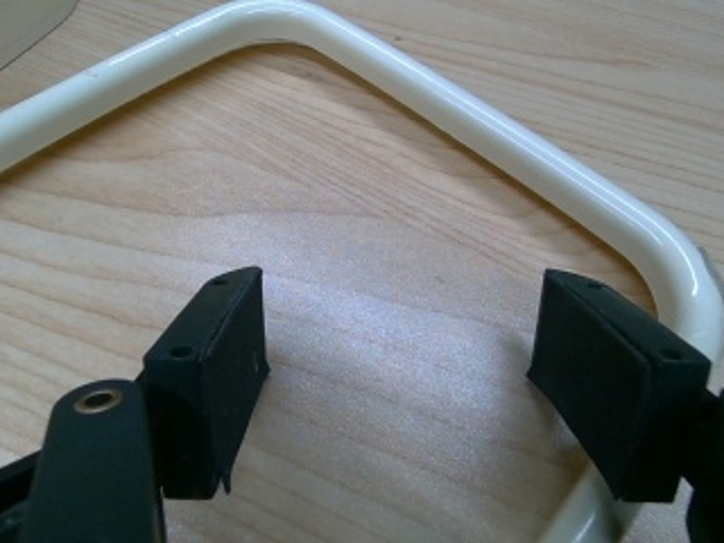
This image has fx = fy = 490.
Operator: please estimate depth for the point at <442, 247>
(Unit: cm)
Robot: 12 cm.
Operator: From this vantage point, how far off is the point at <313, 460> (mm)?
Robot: I'd estimate 97 mm.
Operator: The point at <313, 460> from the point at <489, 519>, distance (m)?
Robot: Approximately 0.04 m.
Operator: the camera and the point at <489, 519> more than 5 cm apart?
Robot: yes
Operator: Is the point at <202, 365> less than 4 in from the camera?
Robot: yes
